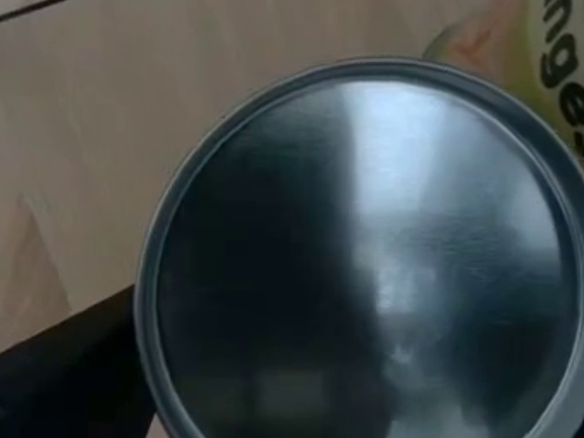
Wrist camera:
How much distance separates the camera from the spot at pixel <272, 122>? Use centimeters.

7.9cm

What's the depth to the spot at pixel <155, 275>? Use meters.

0.078m

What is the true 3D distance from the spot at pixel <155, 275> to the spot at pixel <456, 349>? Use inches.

1.7in

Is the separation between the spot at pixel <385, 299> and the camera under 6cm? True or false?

false

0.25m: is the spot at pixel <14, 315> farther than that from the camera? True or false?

false

